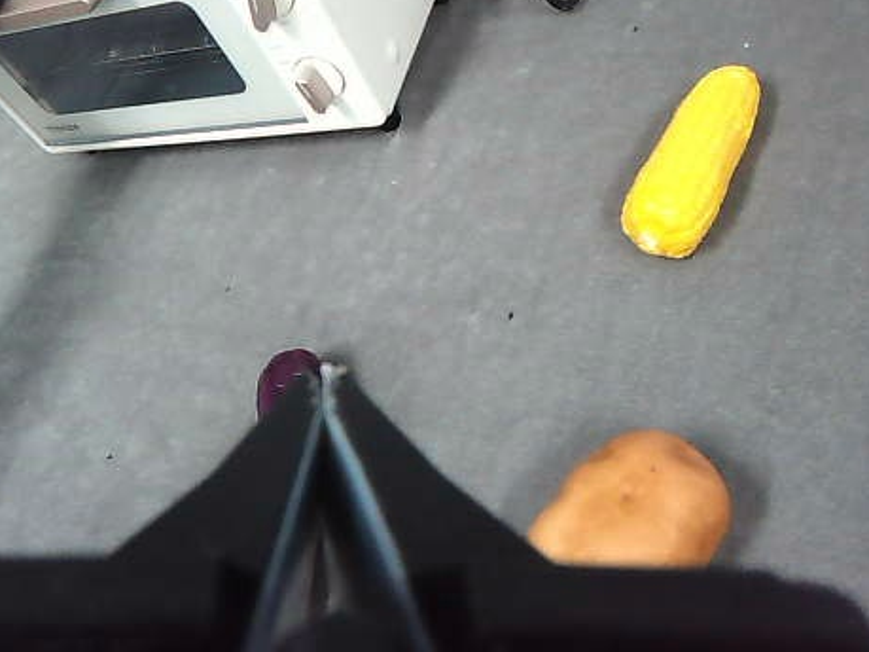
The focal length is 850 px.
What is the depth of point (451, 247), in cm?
53.9
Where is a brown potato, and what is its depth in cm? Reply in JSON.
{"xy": [646, 503], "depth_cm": 34.6}
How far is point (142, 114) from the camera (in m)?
0.685
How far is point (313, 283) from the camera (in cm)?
57.4
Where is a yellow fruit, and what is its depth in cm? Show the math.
Pixel: (680, 186)
Edge pixels: (660, 141), (729, 176)
Span in pixels = √((729 − 660)² + (176 − 141)²) = 77 px
True span ≈ 3.9 cm
Depth = focal length × true span ÷ span in pixels = 850 × 3.9 ÷ 77 = 43.1 cm
